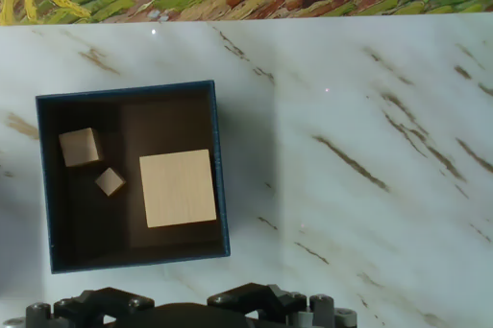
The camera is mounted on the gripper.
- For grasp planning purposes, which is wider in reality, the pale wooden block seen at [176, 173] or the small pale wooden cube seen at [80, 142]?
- The pale wooden block
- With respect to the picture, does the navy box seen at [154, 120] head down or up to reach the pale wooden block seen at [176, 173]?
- Down
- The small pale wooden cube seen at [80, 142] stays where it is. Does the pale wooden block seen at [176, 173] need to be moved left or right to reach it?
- Left
